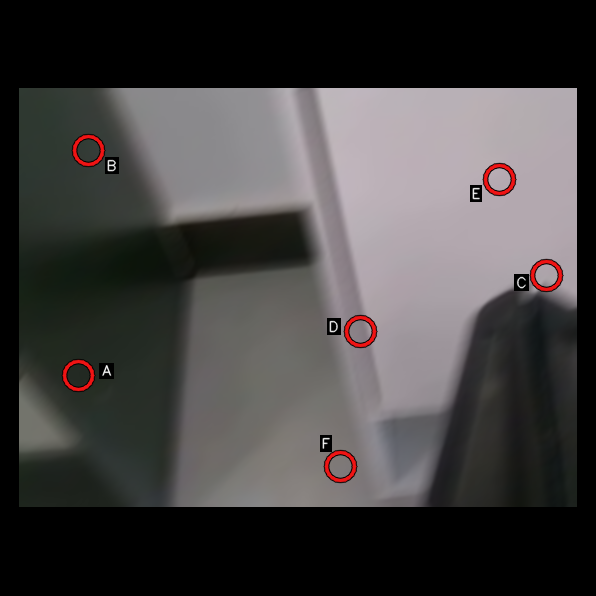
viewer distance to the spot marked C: 350 mm.
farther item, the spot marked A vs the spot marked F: The spot marked F.
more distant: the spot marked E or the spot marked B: The spot marked B.
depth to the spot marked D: 393 mm.
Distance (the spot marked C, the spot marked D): 96 mm.
